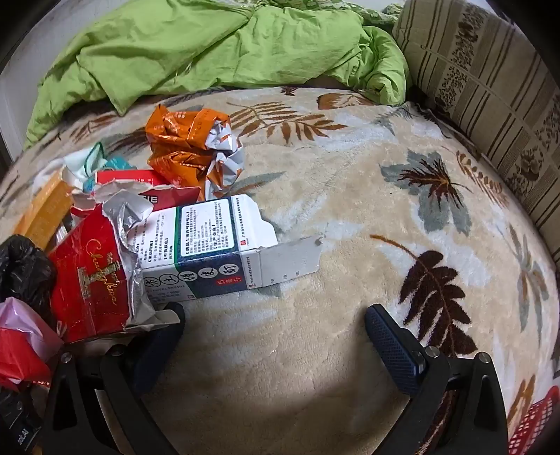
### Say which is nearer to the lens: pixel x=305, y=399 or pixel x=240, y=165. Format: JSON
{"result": "pixel x=305, y=399"}

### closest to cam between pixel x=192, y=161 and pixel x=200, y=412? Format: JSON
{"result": "pixel x=200, y=412"}

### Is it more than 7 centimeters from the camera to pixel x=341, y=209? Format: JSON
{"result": true}

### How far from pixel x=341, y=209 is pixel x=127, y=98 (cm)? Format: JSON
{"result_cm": 41.9}

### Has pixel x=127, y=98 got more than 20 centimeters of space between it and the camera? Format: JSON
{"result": true}

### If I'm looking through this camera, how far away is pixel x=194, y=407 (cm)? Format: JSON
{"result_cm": 6.5}

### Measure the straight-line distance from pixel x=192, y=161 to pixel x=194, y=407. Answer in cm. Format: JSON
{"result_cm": 14.0}

